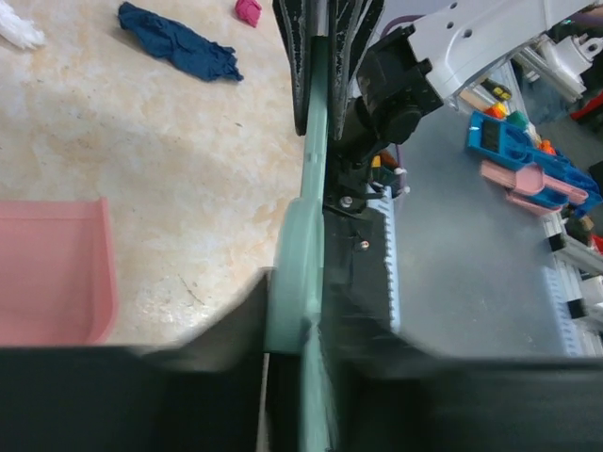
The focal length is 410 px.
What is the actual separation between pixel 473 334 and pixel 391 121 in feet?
0.927

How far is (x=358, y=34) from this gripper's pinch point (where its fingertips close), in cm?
11.3

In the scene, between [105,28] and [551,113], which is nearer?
[105,28]

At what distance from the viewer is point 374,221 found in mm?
484

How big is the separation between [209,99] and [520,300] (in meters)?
0.513

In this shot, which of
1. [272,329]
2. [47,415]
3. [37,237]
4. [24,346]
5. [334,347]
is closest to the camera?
[47,415]

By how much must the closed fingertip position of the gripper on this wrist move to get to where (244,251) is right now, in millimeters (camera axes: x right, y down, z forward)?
(-51, 4, 224)

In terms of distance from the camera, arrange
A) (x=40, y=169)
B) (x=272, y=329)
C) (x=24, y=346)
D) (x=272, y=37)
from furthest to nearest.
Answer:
(x=272, y=37)
(x=40, y=169)
(x=24, y=346)
(x=272, y=329)

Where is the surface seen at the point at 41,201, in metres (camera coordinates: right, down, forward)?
(-0.189, -0.018, 0.293)

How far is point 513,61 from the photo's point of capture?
1.185m

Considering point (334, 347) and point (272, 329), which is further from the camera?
point (272, 329)

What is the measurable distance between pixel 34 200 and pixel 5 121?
0.227 ft

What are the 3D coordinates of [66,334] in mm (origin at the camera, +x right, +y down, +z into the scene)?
(-156, 72, 266)

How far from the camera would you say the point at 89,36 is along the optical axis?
1.239 ft

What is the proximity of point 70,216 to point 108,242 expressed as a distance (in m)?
0.033

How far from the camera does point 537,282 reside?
0.651m

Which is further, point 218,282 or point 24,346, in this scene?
point 218,282

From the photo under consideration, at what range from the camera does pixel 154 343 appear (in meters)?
0.295

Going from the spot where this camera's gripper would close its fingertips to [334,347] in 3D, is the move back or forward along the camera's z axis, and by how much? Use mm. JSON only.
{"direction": "back", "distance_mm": 64}

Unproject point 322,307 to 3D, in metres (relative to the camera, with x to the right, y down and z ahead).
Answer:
(0.006, 0.021, 0.107)

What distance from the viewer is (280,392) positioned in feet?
0.334

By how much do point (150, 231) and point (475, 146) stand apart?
1.916ft

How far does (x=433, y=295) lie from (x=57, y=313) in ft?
1.285

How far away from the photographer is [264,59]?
0.510 m

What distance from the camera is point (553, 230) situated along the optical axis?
2.487 ft

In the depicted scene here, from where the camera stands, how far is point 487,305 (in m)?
0.544

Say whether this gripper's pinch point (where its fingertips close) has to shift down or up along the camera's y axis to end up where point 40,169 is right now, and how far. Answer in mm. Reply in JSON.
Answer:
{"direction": "up", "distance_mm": 62}
